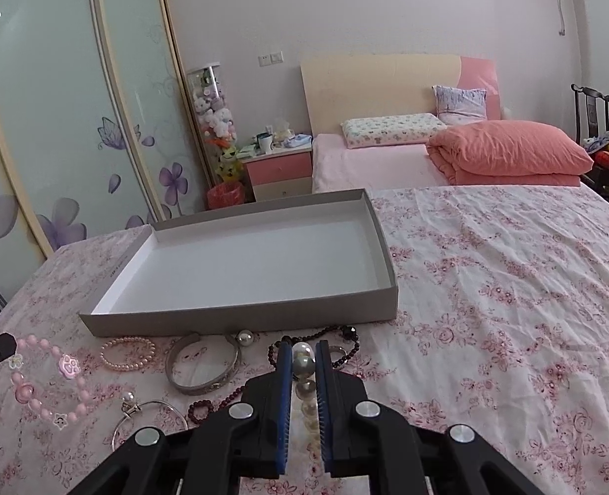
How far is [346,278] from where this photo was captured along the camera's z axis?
0.969ft

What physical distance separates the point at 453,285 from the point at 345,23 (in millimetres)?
2226

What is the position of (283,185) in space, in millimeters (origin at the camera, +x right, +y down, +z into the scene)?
(-141, -423, 2066)

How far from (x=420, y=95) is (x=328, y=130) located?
735mm

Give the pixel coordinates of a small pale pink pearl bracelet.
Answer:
(127,354)

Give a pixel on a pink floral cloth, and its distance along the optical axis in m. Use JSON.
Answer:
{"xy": [527, 299], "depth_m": 0.224}

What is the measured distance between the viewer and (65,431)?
17.3 centimetres

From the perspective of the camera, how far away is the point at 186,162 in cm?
202.9

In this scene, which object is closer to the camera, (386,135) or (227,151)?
(386,135)

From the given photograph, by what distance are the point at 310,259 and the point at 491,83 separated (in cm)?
239.2

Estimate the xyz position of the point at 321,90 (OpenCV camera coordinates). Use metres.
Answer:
(0.122, -1.118, 1.965)

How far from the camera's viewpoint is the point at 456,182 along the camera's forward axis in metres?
1.135

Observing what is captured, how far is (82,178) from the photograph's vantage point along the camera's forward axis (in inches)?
41.98

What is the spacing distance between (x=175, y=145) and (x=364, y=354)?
6.753 ft

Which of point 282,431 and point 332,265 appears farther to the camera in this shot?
point 332,265

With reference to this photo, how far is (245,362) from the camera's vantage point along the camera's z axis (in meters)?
0.230

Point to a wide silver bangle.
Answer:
[205,365]

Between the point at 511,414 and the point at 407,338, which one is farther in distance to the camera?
the point at 407,338

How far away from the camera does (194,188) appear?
2.135 metres

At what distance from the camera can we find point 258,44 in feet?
6.099
